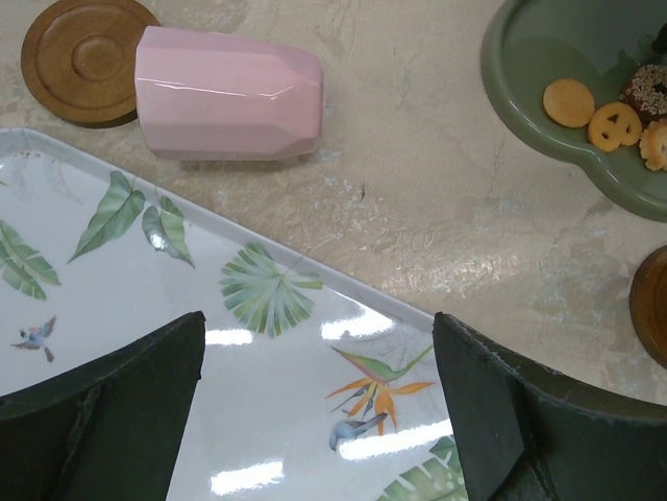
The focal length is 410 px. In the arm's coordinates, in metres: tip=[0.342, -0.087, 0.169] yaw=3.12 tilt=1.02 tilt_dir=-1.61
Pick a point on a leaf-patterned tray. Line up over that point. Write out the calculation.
Leaf-patterned tray: pixel (318, 404)
Where the gripper would land: (320, 325)
Error right in the picture ≈ -0.001 m
Error up in the picture ≈ -0.055 m
Picture right, in the arm's axes = (cos(yaw), sin(yaw)) = (cos(3.12), sin(3.12)) = (-1.000, 0.022)
Picture up, in the arm's axes = (-sin(yaw), cos(yaw)) = (-0.022, -1.000)
Move = error right × picture right + error up × picture up = -0.001 × (-1.000, 0.022) + (-0.055) × (-0.022, -1.000) = (0.002, 0.055) m
Goal = tip + move = (0.342, -0.087) + (0.002, 0.055) = (0.344, -0.032) m
Distance to move = √(0.002² + 0.055²) = 0.055 m
Already lined up (within 0.02 m)? 0.055 ≥ 0.02, so no
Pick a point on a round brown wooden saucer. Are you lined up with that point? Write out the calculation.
Round brown wooden saucer: pixel (649, 286)
Where the gripper would land: (320, 325)
Error right in the picture ≈ 0.249 m
Error up in the picture ≈ 0.028 m
Picture right, in the arm's axes = (cos(yaw), sin(yaw)) = (cos(3.12), sin(3.12)) = (-1.000, 0.022)
Picture up, in the arm's axes = (-sin(yaw), cos(yaw)) = (-0.022, -1.000)
Move = error right × picture right + error up × picture up = 0.249 × (-1.000, 0.022) + 0.028 × (-0.022, -1.000) = (-0.250, -0.023) m
Goal = tip + move = (0.342, -0.087) + (-0.250, -0.023) = (0.092, -0.110) m
Distance to move = √((-0.250)² + (-0.023)²) = 0.251 m
Lined up (within 0.02 m)? 0.251 ≥ 0.02, so no
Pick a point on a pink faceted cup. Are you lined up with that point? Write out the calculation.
Pink faceted cup: pixel (221, 96)
Where the gripper would land: (320, 325)
Error right in the picture ≈ -0.059 m
Error up in the picture ≈ 0.134 m
Picture right, in the arm's axes = (cos(yaw), sin(yaw)) = (cos(3.12), sin(3.12)) = (-1.000, 0.022)
Picture up, in the arm's axes = (-sin(yaw), cos(yaw)) = (-0.022, -1.000)
Move = error right × picture right + error up × picture up = -0.059 × (-1.000, 0.022) + 0.134 × (-0.022, -1.000) = (0.056, -0.135) m
Goal = tip + move = (0.342, -0.087) + (0.056, -0.135) = (0.398, -0.222) m
Distance to move = √(0.056² + (-0.135)²) = 0.146 m
Lined up (within 0.02 m)? 0.146 ≥ 0.02, so no
